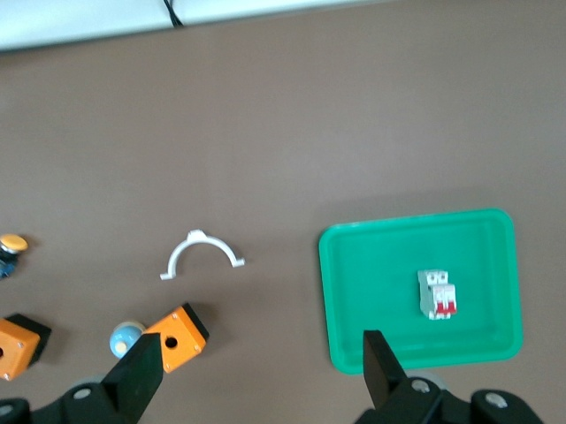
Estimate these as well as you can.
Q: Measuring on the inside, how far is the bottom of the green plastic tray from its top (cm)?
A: About 2.5 cm
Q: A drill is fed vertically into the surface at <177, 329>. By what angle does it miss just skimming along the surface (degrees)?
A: About 87°
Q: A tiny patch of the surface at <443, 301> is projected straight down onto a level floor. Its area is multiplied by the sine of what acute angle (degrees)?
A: About 82°
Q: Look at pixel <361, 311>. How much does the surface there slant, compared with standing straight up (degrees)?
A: About 90°
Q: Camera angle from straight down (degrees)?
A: About 3°
